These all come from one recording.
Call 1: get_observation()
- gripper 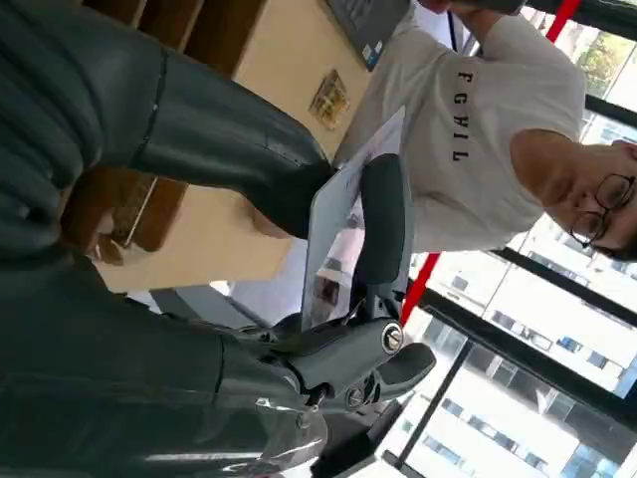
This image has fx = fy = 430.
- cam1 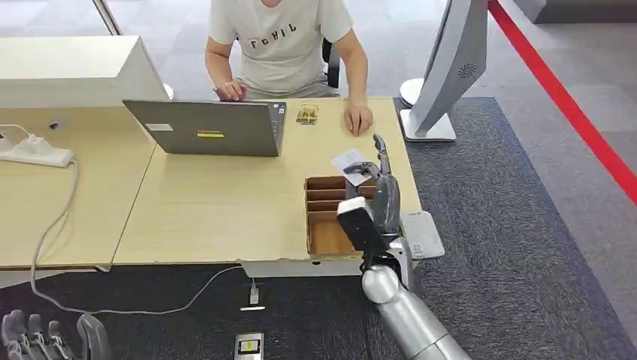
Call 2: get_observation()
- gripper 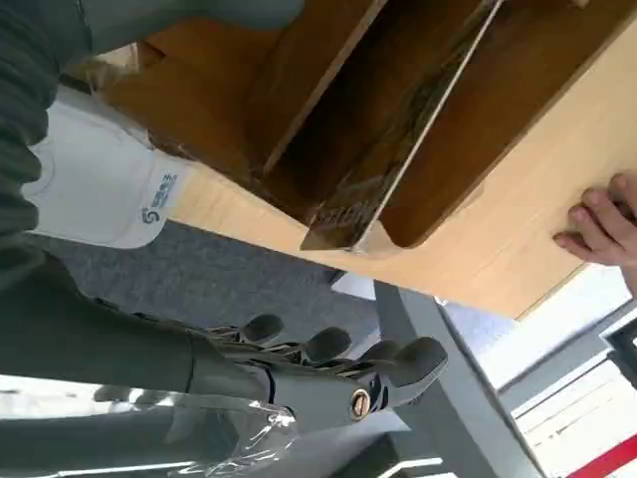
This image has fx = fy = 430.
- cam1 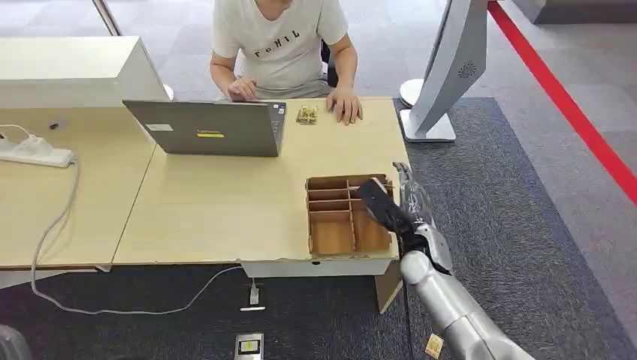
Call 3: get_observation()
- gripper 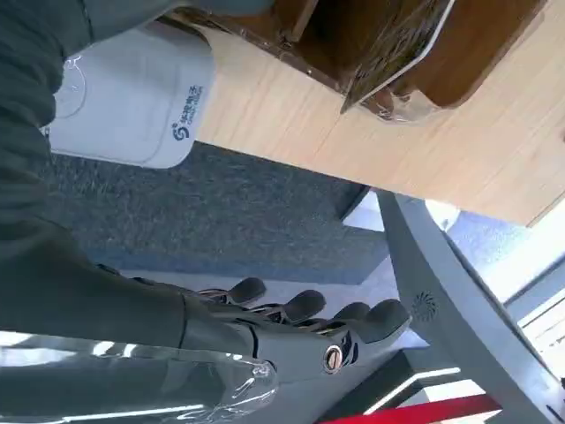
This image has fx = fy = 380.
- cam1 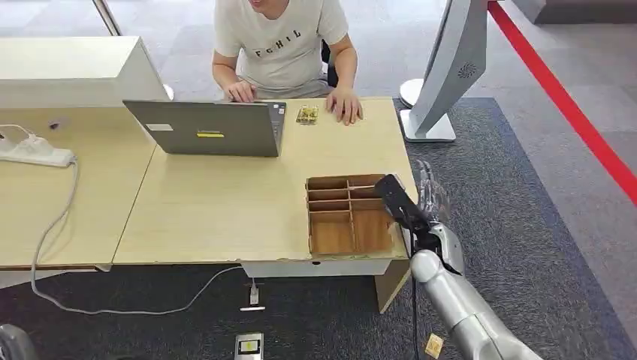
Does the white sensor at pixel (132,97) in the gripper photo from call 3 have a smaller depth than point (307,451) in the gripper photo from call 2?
yes

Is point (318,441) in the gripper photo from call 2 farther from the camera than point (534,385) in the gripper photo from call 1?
no

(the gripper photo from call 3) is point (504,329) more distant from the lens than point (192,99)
yes

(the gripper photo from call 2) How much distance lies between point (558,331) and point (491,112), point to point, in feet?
10.3

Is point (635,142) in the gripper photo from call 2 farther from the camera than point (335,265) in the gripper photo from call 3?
no

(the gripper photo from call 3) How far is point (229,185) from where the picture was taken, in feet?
4.3

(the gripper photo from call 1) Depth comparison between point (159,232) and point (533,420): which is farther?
point (533,420)

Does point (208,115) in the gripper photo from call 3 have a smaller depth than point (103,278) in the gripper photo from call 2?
yes

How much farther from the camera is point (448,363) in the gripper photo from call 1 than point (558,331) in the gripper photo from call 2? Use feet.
2.7

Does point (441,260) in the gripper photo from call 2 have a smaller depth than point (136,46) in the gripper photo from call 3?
no

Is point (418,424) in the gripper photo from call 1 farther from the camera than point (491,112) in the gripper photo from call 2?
yes

